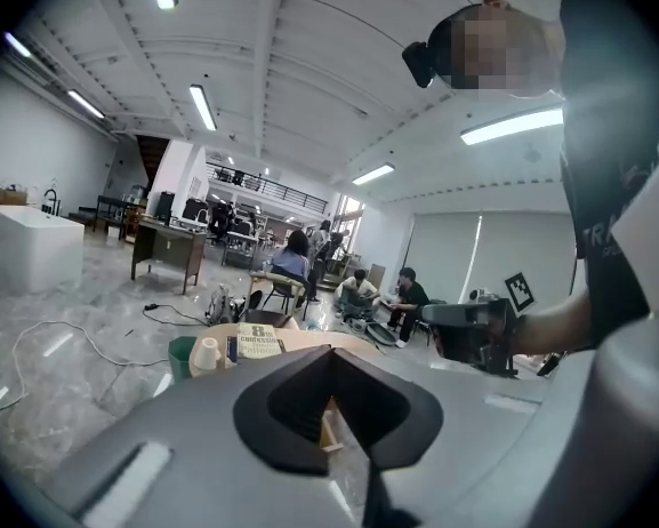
- How far does the spot at [307, 289] lie from the point of view of this shot?
- Around 2.02 meters.
- What is the distance between the camera and the spot at [311, 153]?
- About 3.35 meters from the camera.
- Please tell me the depth of the spot at [205, 145] as seen from the camera.
- The depth is 3.06 meters.
- How far into the scene is the spot at [291, 256], counting from the camera?
- Looks like 1.80 meters.
- in the picture how much farther away the spot at [278, 183] is than the spot at [266, 138]
- That's about 1.69 meters.
- Checking: how far is the spot at [205, 145] from the spot at [311, 153]?
- Roughly 2.59 meters.
- So how far away from us is the spot at [227, 236] in this picture?
- Looks like 3.66 meters.
- How much distance lies between the spot at [291, 256] and the spot at [227, 236], point to point?
- Roughly 2.77 meters in a straight line.
